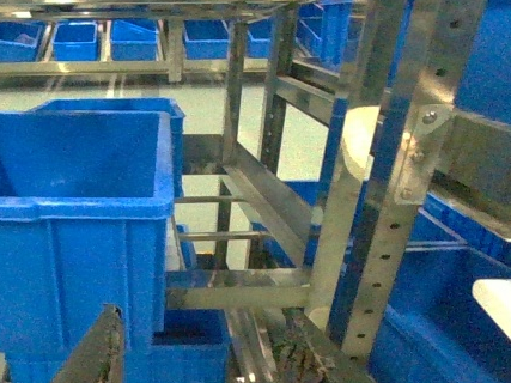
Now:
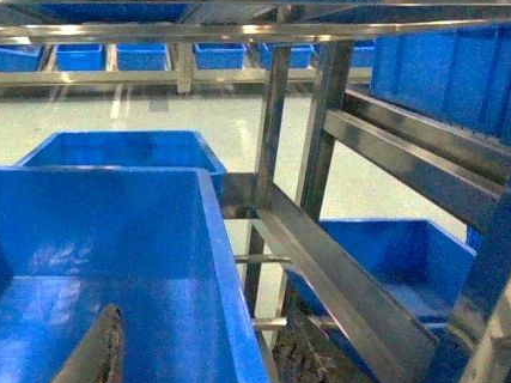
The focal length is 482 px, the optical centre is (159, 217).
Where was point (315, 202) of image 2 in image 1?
[272, 157]
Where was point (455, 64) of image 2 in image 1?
hidden
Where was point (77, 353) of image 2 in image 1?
on the gripper
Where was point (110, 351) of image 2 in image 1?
on the gripper
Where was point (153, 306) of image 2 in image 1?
hidden
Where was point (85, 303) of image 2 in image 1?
hidden
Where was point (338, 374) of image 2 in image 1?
on the gripper
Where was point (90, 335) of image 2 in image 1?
on the gripper
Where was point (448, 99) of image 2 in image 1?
hidden
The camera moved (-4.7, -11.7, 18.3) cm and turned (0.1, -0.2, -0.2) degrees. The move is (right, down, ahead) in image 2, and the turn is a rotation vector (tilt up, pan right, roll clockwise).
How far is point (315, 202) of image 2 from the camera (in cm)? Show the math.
Match in image 1: (272, 157)
Lens distortion: small
Without the rotation = (272, 157) rotated by (-0.1, 0.2, 0.2) degrees = (274, 158)
Disparity in y = 158 - 202 = -44 px
Pixels from centre = 158 - 217 = -59 px
Depth = (focal length × move down - pixels from centre × move ahead) / disparity = (482 × (-11.7) - (-59) × 18.3) / (-44) = (-5639.4 - (-1079.7)) / (-44) = -4559.7 / (-44) = 103.6 cm
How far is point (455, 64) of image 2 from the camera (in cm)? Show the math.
Match in image 1: hidden, so can't triangulate
Depth ≈ 78.6 cm
